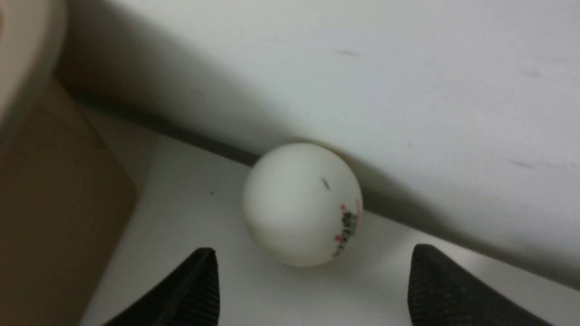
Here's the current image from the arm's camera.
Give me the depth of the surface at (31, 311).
5.0 inches
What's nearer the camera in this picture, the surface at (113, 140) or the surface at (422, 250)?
the surface at (422, 250)
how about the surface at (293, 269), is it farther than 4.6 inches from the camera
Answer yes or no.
yes
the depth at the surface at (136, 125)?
7.9 inches
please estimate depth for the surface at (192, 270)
3.9 inches
